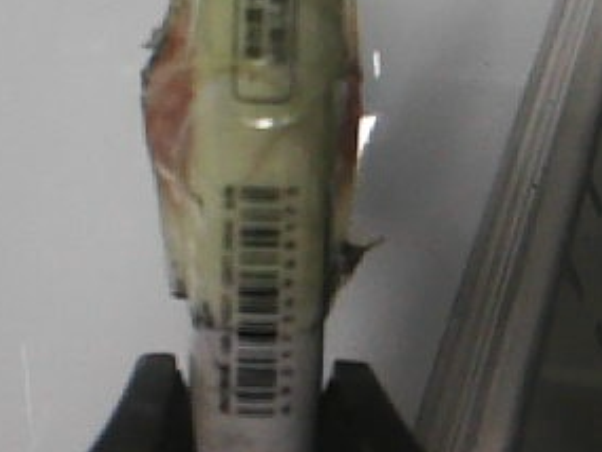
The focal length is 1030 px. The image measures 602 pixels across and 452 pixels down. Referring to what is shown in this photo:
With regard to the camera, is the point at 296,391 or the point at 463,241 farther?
the point at 463,241

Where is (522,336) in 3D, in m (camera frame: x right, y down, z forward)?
(0.046, 0.023, 0.221)

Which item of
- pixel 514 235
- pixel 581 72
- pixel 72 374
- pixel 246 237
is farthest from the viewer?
pixel 581 72

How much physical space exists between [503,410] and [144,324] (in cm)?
7.3

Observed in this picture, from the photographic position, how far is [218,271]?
0.10 metres

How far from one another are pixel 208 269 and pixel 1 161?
0.12 metres

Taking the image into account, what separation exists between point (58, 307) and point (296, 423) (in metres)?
0.11

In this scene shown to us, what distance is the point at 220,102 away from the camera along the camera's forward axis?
93 mm

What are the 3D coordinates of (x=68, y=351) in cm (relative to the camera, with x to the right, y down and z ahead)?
(-4.4, 2.4, 19.7)

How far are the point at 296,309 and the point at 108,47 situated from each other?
5.72 inches

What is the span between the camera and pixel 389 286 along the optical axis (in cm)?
22.5

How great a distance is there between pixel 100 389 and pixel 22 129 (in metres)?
0.06

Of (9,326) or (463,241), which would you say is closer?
(9,326)

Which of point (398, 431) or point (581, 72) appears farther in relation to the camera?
point (581, 72)

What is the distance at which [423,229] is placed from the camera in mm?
235

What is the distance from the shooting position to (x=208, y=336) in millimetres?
99

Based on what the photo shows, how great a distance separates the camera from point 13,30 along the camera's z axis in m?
0.22

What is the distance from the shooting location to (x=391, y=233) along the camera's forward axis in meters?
0.23

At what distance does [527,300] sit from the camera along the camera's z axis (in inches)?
8.89

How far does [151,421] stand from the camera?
0.10m

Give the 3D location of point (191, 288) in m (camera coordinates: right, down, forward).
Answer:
(-0.011, 0.006, 0.100)

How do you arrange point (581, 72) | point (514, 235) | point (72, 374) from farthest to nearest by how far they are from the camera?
point (581, 72) > point (514, 235) > point (72, 374)

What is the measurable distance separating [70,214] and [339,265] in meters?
0.12
